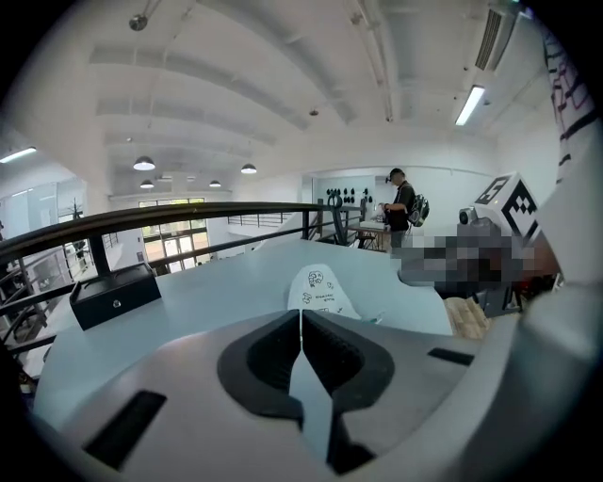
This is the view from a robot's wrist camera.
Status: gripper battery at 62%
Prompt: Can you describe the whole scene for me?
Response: A gripper with black fingers is held over a pale blue table in a bright, white-walled room with hanging lamps. A white item with black drawings and a black box sit on the table, next to a dark railing. In the background, a person in a cap and dark clothes stands wearing a backpack.

Prompt: Depth reading at point <248, 140>? Measure in feet. Tell me briefly.
Response: Point <248, 140> sits about 14.8 ft away.

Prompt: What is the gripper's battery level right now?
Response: The gripper's battery is at 62%.

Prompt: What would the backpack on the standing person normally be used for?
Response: It is normally used for carrying personal belongings on your back.

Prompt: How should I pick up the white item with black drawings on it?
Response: Gently, without smudging the drawings.

Prompt: Along the viewing direction, how far away is the point located at <320, 289>? Measure in feet. Tell me briefly.
Response: Estimated at 1.0 ft.

